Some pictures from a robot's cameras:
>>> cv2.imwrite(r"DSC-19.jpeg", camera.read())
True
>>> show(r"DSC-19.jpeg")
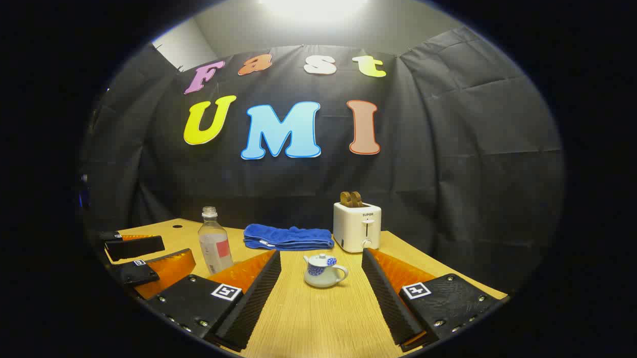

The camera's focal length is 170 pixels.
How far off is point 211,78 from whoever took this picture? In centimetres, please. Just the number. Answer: 66
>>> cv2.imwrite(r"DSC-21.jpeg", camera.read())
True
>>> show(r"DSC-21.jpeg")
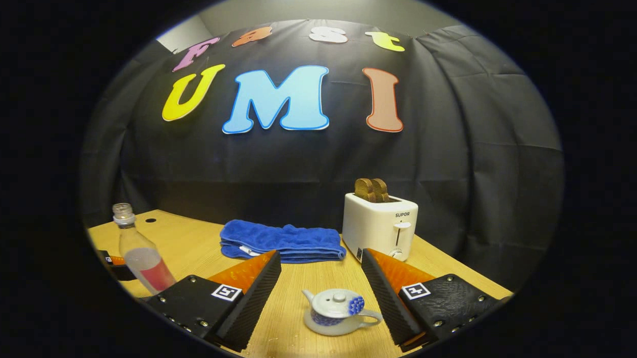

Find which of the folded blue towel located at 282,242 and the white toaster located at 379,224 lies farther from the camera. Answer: folded blue towel
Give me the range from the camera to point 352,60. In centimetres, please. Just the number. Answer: 49
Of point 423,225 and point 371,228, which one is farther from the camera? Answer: point 423,225
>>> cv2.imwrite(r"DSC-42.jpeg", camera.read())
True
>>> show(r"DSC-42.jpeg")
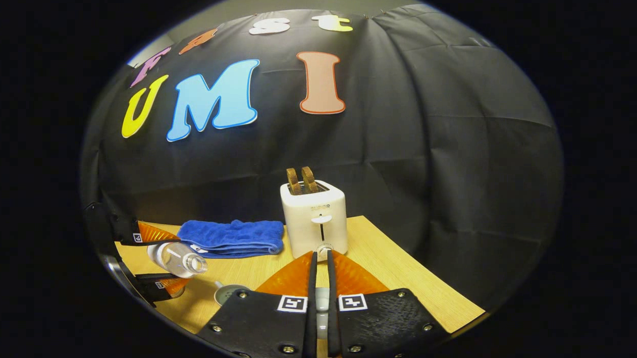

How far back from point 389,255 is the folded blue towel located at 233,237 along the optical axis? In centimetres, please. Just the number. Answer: 8
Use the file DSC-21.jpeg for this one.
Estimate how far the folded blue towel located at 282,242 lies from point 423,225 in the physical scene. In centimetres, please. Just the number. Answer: 52
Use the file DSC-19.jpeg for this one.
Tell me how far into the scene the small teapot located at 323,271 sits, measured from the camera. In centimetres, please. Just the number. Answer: 28
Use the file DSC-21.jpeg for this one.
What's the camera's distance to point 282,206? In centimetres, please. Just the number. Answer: 51
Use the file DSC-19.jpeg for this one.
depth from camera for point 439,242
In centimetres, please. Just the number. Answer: 53
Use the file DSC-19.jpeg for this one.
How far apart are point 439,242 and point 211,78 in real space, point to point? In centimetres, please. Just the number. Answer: 160
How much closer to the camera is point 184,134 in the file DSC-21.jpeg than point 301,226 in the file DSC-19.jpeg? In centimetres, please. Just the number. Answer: 25
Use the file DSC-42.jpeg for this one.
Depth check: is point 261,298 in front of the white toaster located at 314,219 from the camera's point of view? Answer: Yes
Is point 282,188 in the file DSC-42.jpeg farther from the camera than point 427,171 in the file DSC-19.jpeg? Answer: No
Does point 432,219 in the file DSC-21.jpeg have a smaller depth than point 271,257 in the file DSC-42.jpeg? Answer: No
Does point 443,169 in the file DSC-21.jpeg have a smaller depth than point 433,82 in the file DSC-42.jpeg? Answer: No
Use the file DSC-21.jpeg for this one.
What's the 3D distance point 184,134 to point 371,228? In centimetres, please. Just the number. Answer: 71
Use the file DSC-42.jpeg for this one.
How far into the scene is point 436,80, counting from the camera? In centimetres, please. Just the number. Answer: 34
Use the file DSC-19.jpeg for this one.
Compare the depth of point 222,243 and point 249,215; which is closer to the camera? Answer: point 222,243
